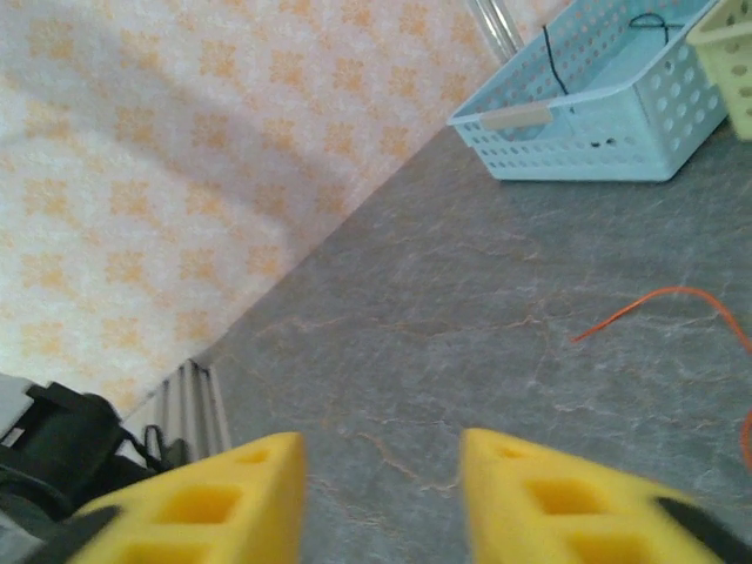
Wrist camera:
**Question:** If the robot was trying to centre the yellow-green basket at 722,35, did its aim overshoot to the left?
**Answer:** yes

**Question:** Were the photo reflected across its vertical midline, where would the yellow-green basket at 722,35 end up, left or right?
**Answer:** left

